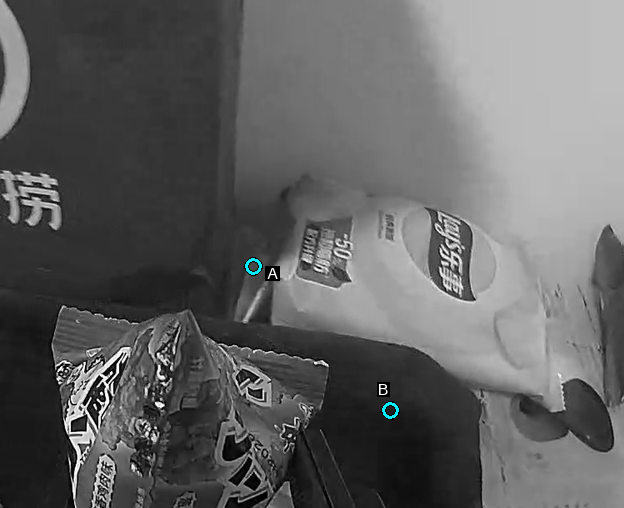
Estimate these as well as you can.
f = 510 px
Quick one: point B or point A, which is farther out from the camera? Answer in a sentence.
Given point A and point B, the farther one from the lens is point A.
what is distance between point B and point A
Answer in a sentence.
As the crow flies, point B to point A is 10.1 centimeters.
